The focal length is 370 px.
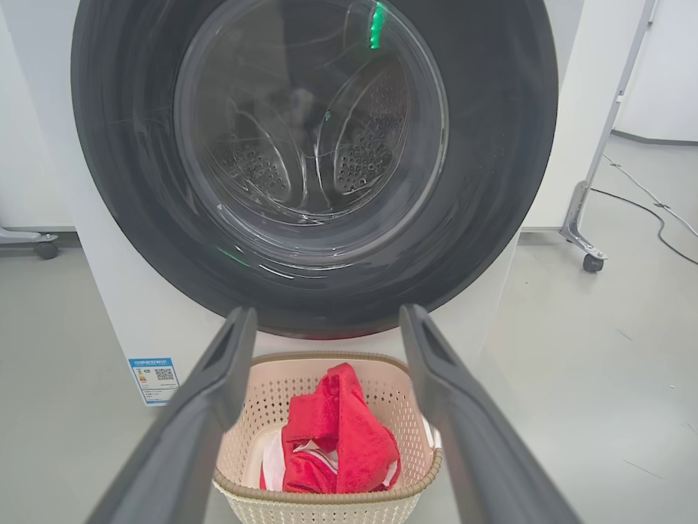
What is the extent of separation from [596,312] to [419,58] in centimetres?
81.0

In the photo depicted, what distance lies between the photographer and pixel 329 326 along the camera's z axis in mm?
454

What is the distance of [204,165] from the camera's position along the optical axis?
16.64 inches

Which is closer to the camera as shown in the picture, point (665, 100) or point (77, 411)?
point (77, 411)

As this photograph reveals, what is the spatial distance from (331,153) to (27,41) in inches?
12.72

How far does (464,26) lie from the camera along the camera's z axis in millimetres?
340

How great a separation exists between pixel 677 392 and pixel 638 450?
19.9 centimetres

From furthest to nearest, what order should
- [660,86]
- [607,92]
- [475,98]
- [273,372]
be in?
1. [660,86]
2. [607,92]
3. [273,372]
4. [475,98]

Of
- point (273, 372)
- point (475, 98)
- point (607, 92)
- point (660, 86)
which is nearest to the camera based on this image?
point (475, 98)

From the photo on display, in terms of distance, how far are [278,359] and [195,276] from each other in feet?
0.581

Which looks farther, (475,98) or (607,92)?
(607,92)

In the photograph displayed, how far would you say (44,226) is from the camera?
912mm

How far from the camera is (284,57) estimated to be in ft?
1.283

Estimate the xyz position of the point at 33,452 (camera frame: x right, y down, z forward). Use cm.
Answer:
(-45.9, 27.8, 48.1)

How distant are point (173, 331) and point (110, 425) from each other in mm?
208

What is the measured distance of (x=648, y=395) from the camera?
26.88 inches

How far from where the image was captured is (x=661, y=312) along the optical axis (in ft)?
3.015

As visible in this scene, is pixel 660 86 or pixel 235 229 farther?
pixel 660 86

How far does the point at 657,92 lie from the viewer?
97.98 inches

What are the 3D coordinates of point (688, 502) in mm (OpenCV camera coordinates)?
(479, 339, 509)

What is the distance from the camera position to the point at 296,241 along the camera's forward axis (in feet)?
1.534

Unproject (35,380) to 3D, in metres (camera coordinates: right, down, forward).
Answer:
(-0.550, 0.208, 0.590)

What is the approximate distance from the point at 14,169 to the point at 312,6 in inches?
36.05
